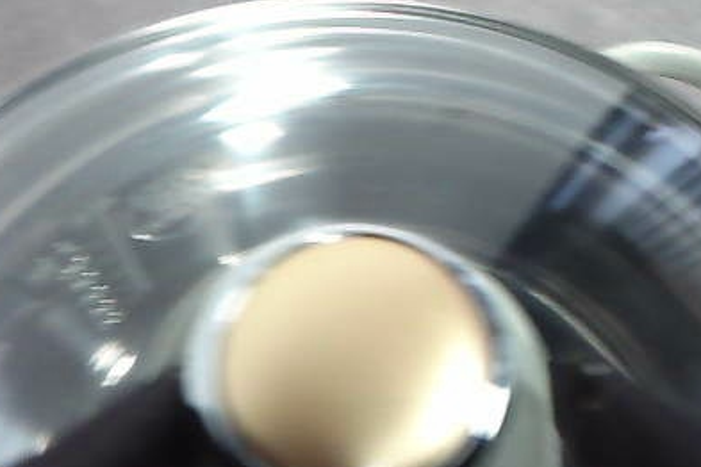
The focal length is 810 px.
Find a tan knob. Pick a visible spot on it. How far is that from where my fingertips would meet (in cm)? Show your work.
Where the fingertips would meet: pixel (387, 373), depth ≈ 13.3 cm
Tan knob: pixel (357, 346), depth ≈ 12.2 cm
Forward = object depth − fingertip depth = 12.2 − 13.3 = -1.1 cm
Right of the fingertips ≈ -0.4 cm
Down from the fingertips ≈ -0.6 cm
Distance = √(forward² + right² + down²) = √((-1.1)² + (-0.4)² + (-0.6)²) = 1.3 cm
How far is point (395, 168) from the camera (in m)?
0.23
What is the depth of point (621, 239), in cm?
21.9
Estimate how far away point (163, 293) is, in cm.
21.7
